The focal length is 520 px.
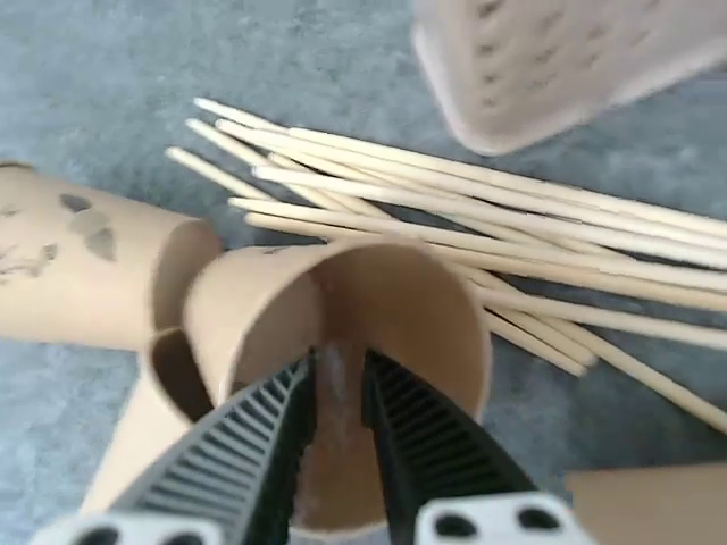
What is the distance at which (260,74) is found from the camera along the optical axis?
0.222 meters

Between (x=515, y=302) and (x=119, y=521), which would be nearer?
(x=119, y=521)

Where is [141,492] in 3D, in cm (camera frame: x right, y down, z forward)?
(-3.4, 3.5, 8.2)

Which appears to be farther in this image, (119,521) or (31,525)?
(31,525)

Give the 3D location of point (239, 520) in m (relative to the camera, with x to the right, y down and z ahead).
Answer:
(-0.017, 0.037, 0.077)

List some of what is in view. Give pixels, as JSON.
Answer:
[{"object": "tipped tan paper cup", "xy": [420, 308]}]

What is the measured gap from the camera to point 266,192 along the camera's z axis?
0.694 ft

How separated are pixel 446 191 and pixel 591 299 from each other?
0.194ft

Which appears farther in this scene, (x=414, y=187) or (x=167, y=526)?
(x=414, y=187)

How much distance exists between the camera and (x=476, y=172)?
0.181 metres

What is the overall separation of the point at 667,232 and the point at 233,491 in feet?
0.486

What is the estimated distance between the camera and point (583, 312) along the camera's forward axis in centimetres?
16.7

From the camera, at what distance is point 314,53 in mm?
218

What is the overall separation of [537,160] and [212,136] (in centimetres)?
13.4

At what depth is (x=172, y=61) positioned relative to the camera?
0.772 ft

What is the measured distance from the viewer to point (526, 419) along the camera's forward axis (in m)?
0.172

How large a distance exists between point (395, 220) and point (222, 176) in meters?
0.084

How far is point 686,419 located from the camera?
6.45 inches
